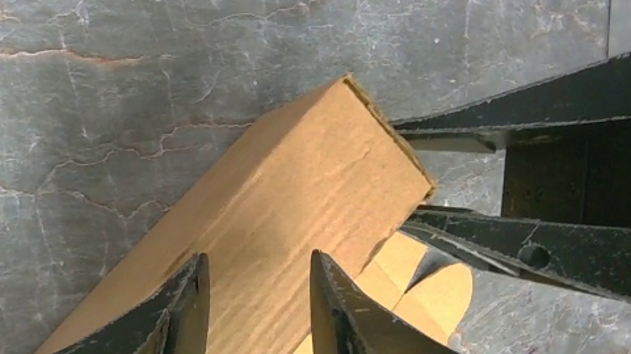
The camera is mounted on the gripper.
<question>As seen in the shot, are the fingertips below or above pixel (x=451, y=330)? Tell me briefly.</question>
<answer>In the shot, the fingertips are above pixel (x=451, y=330).</answer>
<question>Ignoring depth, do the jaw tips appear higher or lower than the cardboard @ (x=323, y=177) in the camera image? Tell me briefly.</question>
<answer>The jaw tips are lower in the camera image.</answer>
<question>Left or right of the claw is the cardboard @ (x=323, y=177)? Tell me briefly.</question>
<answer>Confirmed: right.</answer>
